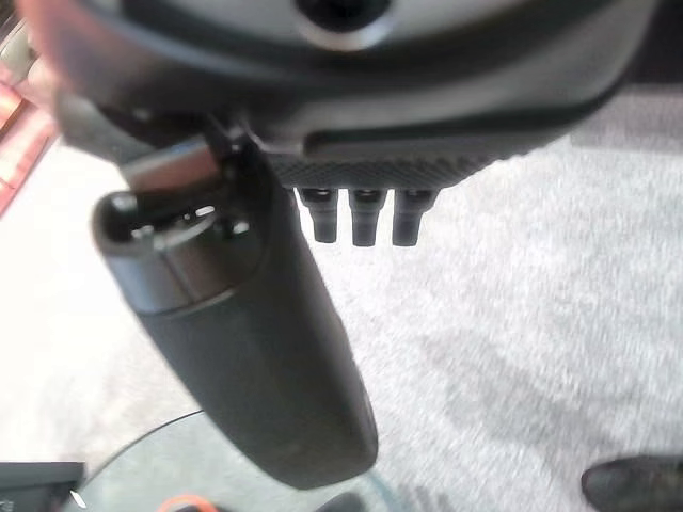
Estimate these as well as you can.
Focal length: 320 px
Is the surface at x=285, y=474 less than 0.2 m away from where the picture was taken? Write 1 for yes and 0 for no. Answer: 1
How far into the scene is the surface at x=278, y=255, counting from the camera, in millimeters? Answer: 69 mm.
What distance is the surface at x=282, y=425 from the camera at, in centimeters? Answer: 8.2 cm.
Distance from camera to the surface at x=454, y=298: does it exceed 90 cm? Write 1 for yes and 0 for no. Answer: 0
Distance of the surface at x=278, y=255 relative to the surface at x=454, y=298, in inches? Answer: 22.3 in.
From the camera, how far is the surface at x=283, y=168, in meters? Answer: 0.072 m.
